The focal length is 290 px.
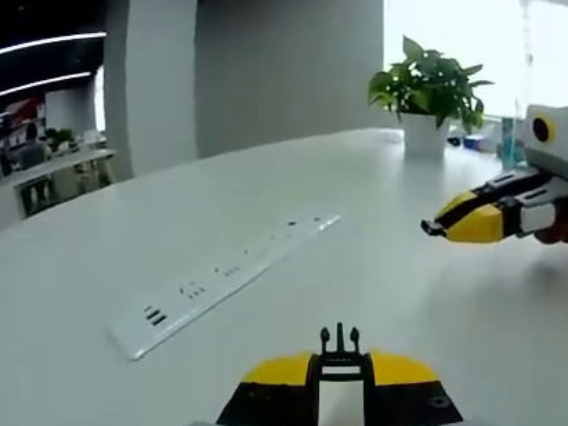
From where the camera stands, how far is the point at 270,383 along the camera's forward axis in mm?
80

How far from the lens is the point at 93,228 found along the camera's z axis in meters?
0.384

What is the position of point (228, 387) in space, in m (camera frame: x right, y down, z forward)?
(-0.036, 0.100, 0.147)

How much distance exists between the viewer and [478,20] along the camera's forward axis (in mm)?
1503

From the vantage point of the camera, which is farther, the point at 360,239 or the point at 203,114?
the point at 203,114

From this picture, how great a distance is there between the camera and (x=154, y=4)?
1.816m

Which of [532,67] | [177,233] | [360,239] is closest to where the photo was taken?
[360,239]

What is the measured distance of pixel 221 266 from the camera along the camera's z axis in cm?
27.7

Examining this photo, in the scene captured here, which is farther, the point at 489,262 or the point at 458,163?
the point at 458,163

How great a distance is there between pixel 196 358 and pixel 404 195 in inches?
15.80

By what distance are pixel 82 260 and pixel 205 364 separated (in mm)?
238

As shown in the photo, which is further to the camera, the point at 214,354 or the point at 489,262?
the point at 489,262

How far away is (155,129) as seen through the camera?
2160 mm

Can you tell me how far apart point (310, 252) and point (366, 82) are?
2.203 meters

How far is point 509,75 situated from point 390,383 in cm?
240.4

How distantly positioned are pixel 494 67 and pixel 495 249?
216.4cm

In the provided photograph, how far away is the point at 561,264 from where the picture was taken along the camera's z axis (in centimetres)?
21.3

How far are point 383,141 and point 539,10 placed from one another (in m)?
1.914

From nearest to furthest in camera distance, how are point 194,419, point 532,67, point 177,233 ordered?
point 194,419 → point 177,233 → point 532,67

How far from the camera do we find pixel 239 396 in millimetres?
72

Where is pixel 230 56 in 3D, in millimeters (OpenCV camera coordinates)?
(-622, -1630, 2735)

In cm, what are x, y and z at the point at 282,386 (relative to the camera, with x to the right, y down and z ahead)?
(-0.2, 5.3, 7.8)

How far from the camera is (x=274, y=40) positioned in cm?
242.2
